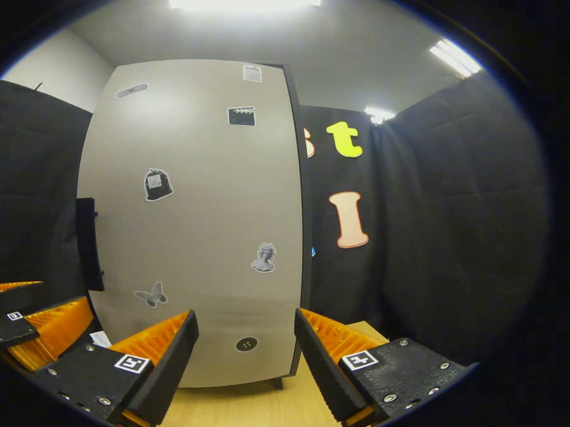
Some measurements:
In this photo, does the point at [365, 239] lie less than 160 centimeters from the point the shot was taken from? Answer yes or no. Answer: yes
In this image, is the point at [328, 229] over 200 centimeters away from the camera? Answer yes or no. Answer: no
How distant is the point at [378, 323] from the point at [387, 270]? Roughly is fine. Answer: 33 centimeters
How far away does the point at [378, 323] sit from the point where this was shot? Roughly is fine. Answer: 82 centimeters
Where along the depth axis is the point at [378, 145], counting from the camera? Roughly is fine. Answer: 105 centimeters
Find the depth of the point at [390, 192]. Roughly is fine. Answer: 94 centimeters
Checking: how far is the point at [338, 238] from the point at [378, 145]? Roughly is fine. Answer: 68 centimeters
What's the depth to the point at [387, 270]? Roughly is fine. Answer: 86 centimeters
